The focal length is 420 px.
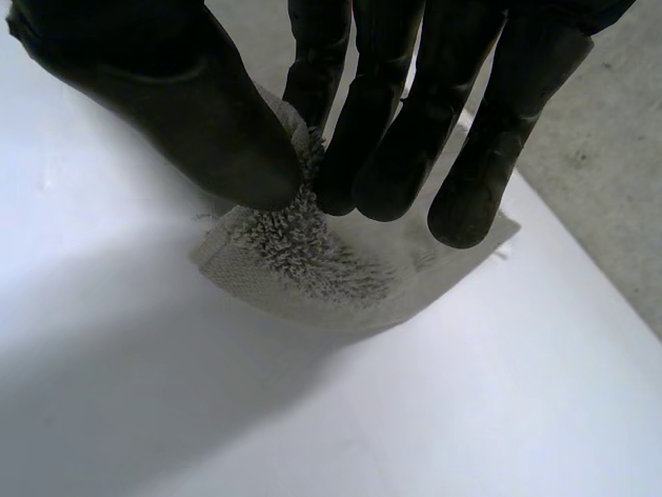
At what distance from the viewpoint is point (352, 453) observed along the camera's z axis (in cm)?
18.6

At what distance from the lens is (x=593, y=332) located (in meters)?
0.434

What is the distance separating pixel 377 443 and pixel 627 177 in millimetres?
545

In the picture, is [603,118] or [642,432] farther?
[603,118]

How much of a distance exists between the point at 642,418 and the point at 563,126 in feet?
1.284

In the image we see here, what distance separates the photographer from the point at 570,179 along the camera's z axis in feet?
1.937

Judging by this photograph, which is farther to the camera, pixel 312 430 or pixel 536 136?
pixel 536 136

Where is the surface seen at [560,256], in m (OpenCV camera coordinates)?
(0.292, 0.010, 0.525)

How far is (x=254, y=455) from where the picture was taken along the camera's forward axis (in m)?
0.160

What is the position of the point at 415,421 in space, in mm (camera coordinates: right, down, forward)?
(44, 90, 216)

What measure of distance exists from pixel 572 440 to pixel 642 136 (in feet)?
1.445

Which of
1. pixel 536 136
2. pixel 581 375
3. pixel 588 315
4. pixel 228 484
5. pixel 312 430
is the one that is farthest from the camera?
pixel 536 136

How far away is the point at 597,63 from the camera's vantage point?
0.546 metres

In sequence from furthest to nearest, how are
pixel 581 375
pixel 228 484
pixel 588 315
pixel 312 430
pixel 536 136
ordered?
pixel 536 136
pixel 588 315
pixel 581 375
pixel 312 430
pixel 228 484

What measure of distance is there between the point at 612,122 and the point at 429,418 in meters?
0.525

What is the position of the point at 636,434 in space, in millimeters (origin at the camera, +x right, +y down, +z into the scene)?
(256, 156, 347)

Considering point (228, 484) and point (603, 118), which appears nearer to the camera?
point (228, 484)

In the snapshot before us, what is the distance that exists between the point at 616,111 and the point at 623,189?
10.3cm

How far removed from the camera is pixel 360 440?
192 mm

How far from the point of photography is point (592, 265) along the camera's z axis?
0.569 m

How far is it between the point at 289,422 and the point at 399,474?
6.1 centimetres

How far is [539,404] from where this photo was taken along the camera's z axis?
283 mm

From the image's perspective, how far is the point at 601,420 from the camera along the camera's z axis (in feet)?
1.064
